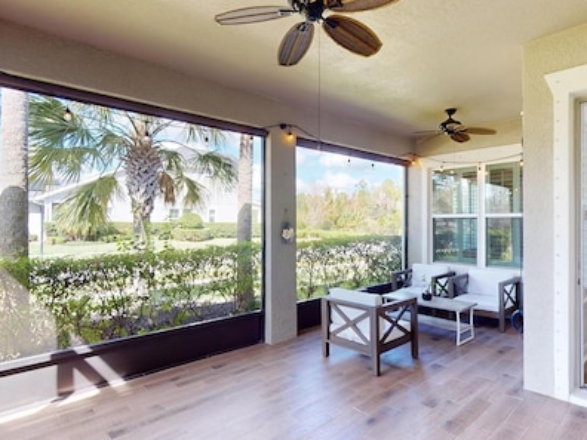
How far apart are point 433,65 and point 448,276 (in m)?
3.00

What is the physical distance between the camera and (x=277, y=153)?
470cm

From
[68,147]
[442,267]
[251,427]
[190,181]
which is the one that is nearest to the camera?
[251,427]

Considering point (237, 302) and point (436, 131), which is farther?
point (436, 131)

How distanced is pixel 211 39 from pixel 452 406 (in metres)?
3.52

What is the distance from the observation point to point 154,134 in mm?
3886

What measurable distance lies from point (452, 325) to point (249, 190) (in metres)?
2.99

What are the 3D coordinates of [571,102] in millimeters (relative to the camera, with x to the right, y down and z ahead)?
(2179, -916, 2852)

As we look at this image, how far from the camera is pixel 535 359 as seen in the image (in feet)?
10.0

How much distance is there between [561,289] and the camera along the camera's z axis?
2882 millimetres

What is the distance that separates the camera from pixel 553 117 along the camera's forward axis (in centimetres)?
290

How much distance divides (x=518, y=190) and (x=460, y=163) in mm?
1001

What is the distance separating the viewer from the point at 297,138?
4968 millimetres

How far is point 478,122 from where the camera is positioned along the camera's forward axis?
18.4 ft

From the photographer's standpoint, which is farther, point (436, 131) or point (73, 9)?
point (436, 131)

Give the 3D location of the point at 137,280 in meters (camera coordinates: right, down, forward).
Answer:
(-1.50, 0.59, 3.78)

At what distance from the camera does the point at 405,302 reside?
3814 mm

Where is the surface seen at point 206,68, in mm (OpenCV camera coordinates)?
(-839, -1488, 3810)

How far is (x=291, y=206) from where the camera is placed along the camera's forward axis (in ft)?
15.9

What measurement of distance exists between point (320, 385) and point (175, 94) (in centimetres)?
310

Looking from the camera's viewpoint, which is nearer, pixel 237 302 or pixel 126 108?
pixel 126 108

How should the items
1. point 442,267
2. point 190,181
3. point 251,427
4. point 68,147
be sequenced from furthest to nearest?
point 442,267 → point 190,181 → point 68,147 → point 251,427

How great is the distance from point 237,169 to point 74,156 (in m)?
1.68
